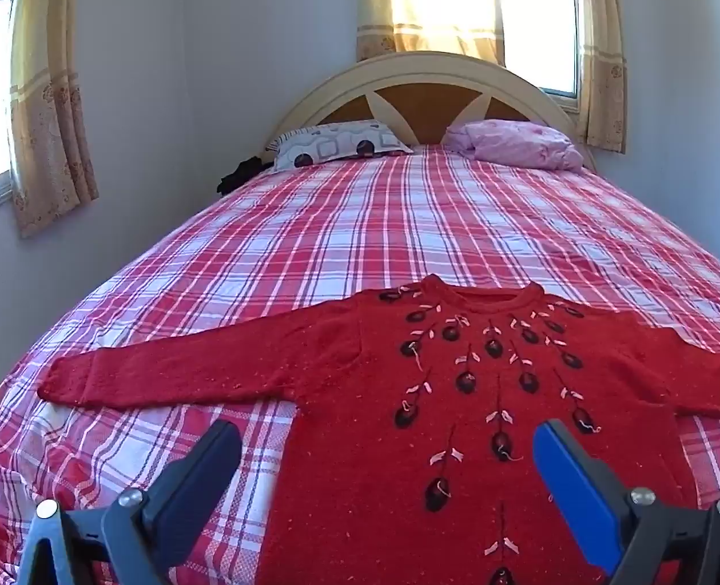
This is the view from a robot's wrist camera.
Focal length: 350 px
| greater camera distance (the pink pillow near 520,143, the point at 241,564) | The pink pillow near 520,143 |
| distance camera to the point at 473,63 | 1.5m |
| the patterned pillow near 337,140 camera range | 1.4m |
